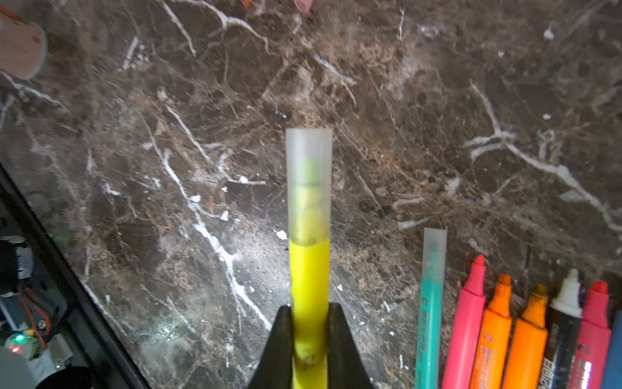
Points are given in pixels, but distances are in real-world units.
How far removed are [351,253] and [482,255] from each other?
98 mm

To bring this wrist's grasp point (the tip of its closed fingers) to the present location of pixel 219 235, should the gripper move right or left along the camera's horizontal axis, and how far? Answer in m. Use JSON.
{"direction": "left", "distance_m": 0.092}

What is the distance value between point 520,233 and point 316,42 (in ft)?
0.724

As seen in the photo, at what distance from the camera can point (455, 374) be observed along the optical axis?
155 mm

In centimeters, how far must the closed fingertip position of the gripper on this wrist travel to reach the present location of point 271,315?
12.7

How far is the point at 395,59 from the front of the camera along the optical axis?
184 millimetres

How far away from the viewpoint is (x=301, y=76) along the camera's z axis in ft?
0.671

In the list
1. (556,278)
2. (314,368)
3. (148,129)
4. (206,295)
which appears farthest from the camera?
(148,129)

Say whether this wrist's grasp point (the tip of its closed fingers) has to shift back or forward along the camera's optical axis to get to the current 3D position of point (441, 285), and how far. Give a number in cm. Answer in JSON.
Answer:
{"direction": "forward", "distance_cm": 6.3}

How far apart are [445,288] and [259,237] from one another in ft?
0.528

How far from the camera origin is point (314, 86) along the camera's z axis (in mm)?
201

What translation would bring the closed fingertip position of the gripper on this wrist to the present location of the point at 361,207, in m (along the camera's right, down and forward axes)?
(0.044, -0.039, 0.091)

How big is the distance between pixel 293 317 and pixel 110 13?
0.394 meters

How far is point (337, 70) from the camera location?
19.6 centimetres

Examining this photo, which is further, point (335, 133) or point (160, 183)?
point (160, 183)

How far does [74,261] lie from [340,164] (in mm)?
343

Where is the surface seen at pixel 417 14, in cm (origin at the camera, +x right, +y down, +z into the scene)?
(9.0, -13.9, 18.1)

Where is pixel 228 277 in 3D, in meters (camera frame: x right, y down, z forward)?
(-0.080, 0.078, 0.215)

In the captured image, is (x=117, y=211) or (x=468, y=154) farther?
(x=117, y=211)

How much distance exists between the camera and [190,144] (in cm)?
23.2

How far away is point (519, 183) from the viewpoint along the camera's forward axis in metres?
0.160

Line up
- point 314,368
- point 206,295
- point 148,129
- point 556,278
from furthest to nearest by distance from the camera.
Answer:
point 148,129
point 206,295
point 556,278
point 314,368

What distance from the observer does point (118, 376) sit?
24.4cm

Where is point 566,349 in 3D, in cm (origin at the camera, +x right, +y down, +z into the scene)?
(16.5, 9.4, 14.0)

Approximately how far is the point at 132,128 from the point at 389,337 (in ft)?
1.098

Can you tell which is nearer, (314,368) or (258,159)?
(314,368)

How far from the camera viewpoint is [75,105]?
27.8 cm
